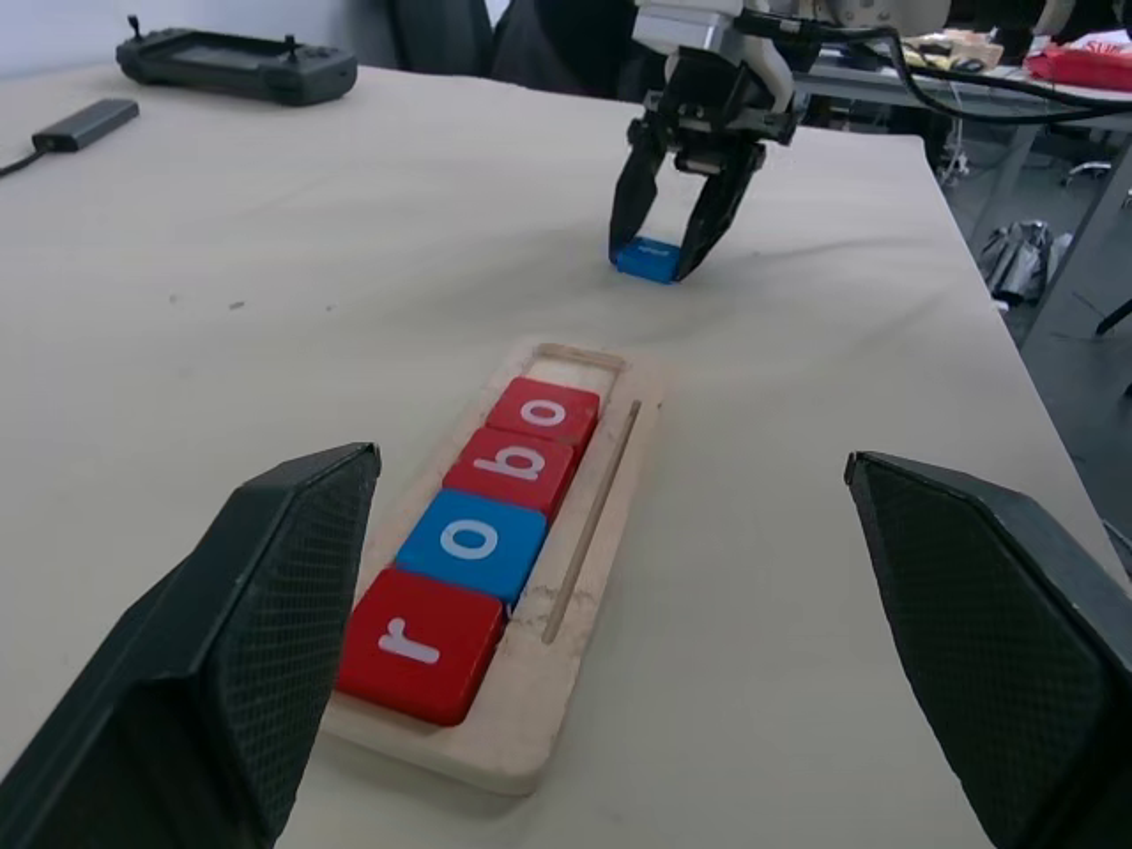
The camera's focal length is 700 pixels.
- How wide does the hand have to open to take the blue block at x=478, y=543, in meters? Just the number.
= 0.032
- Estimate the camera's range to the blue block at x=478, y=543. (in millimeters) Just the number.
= 173
